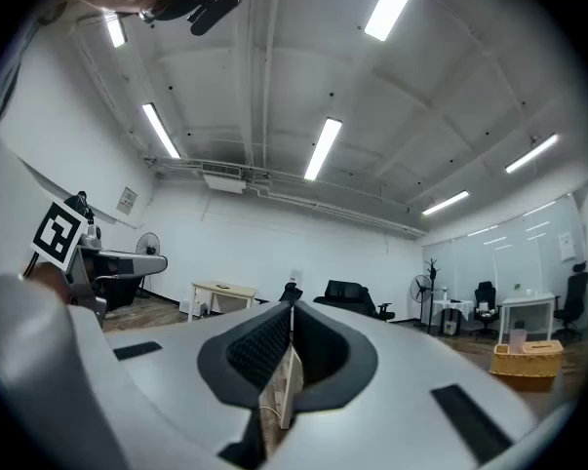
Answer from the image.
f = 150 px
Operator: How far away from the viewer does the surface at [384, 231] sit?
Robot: 3.931 m
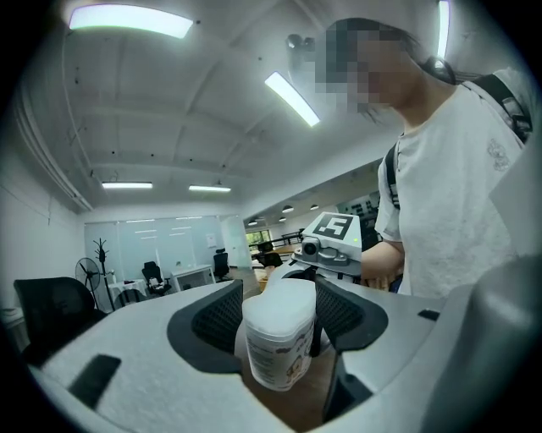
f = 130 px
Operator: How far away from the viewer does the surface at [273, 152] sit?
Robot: 3.955 m
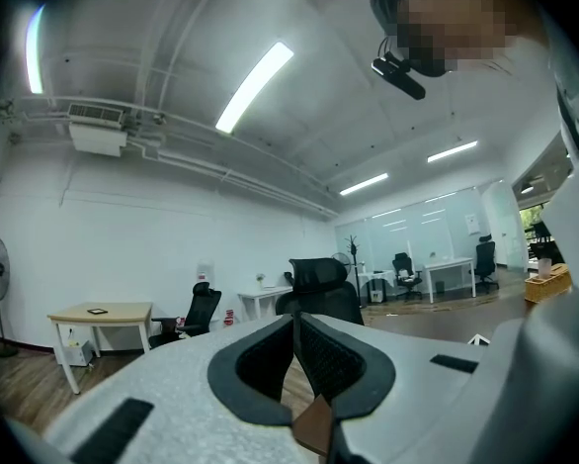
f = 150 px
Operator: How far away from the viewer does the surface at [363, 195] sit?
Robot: 4.264 m
